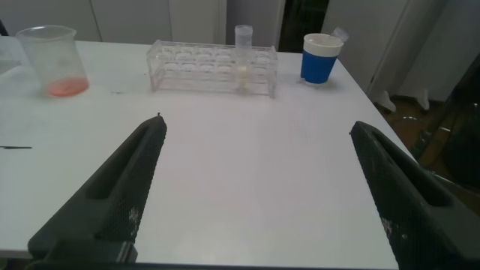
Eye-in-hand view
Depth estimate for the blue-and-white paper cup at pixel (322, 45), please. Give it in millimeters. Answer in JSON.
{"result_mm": 460}
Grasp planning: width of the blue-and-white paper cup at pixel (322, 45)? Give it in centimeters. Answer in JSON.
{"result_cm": 6.4}
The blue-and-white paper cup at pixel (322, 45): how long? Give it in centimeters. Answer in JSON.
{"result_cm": 10.2}
